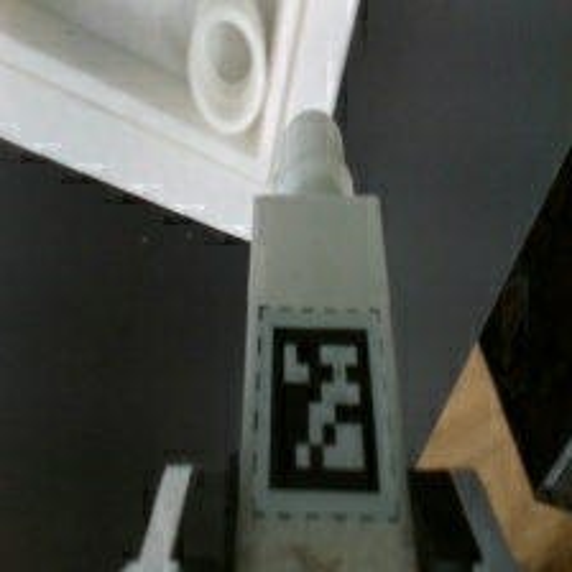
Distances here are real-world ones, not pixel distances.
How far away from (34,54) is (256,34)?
0.093m

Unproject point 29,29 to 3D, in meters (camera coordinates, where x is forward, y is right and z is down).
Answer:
(0.174, -0.113, -0.061)

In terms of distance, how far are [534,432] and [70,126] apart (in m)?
0.963

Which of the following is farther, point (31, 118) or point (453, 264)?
point (453, 264)

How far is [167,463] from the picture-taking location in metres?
0.309

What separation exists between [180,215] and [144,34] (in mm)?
60

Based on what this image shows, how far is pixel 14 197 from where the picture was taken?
22.1 centimetres

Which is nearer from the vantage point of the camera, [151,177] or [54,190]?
[151,177]

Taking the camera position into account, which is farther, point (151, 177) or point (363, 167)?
point (363, 167)

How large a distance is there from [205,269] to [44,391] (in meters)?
0.125

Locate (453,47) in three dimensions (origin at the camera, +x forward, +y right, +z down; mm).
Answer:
(212, 85, -69)

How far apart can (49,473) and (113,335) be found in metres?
0.099

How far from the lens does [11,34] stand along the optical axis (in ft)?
0.549

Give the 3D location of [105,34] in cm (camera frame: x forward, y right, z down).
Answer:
(19.4, -8.8, -6.6)

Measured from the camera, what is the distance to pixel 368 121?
222 millimetres

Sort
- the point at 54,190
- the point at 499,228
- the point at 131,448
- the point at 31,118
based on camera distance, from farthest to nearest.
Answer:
the point at 131,448 → the point at 499,228 → the point at 54,190 → the point at 31,118

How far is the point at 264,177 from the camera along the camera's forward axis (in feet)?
0.644

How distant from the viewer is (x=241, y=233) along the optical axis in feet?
0.673

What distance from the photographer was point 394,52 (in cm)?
21.0

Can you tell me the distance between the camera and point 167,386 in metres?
0.280

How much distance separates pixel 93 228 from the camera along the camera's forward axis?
0.232 meters

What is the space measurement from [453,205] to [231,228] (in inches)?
5.39

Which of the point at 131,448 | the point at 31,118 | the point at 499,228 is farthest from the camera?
the point at 131,448
